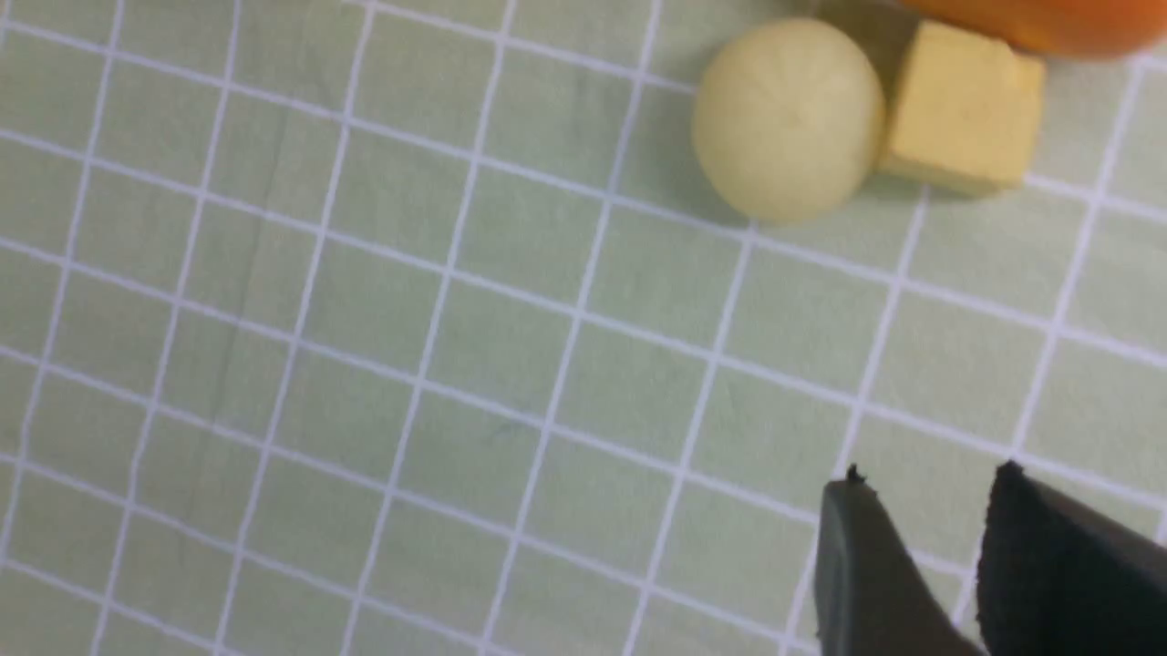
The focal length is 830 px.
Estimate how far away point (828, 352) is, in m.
0.265
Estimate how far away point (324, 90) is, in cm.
29.1
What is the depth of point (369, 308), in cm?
29.2
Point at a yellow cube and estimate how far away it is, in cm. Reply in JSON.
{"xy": [966, 110], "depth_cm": 22.1}
